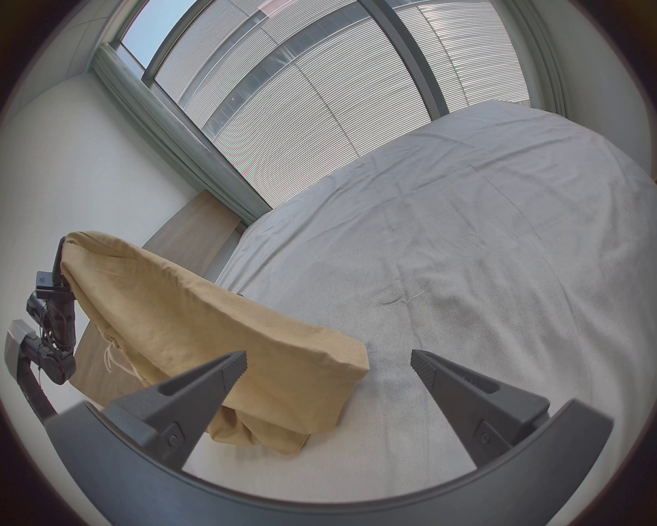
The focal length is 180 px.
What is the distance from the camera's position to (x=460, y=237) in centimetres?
26.7

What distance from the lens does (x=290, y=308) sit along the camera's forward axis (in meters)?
0.426

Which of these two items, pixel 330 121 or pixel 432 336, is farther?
pixel 330 121

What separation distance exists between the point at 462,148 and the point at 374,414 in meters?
0.714

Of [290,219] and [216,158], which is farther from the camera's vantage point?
[216,158]

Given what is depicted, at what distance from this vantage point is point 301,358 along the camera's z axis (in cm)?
13.9

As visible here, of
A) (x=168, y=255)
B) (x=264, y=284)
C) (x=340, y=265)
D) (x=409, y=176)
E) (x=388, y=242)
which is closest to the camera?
(x=388, y=242)

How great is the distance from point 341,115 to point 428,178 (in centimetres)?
84.5

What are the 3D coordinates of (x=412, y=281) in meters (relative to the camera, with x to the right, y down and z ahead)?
(0.140, 0.030, 0.276)

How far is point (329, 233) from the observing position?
539 mm

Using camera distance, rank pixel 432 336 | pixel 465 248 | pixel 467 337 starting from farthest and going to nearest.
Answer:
pixel 465 248 > pixel 432 336 > pixel 467 337

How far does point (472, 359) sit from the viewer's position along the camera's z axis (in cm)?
15.7

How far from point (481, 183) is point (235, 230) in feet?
4.910

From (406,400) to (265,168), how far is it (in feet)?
4.668

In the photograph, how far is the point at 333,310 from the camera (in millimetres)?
343

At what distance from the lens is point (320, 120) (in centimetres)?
92.3

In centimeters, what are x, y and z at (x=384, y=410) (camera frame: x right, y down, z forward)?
(7.3, 19.0, 18.3)

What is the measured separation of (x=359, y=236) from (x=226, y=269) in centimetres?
92.5

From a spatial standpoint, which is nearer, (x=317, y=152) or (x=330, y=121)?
(x=330, y=121)

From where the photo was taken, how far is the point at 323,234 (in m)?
0.555

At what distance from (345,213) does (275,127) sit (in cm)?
91.8

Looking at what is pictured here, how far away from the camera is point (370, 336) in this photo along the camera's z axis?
26.5 centimetres

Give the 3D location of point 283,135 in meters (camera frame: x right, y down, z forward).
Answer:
(-0.295, -0.841, 0.996)
